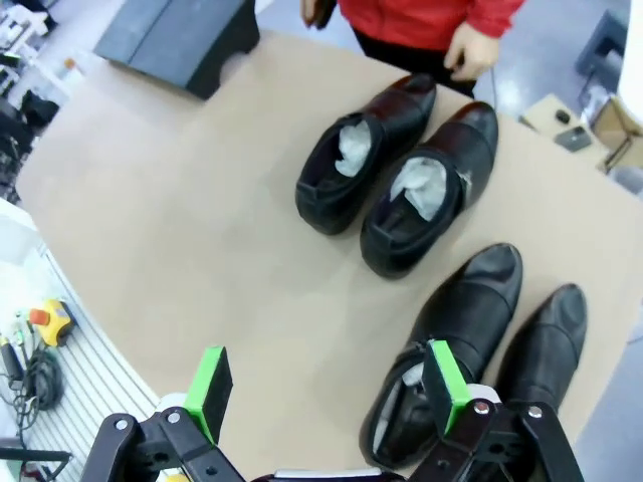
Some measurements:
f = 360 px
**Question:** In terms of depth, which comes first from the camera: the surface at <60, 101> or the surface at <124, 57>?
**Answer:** The surface at <124, 57>.

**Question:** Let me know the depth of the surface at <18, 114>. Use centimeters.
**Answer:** 224.8 cm.

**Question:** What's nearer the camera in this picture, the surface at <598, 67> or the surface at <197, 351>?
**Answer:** The surface at <197, 351>.

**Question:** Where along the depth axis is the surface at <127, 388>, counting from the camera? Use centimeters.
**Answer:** 59.3 cm.

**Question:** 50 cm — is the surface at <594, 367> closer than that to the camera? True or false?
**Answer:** True.

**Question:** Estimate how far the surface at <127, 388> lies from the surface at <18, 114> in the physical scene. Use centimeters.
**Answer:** 318.6 cm.

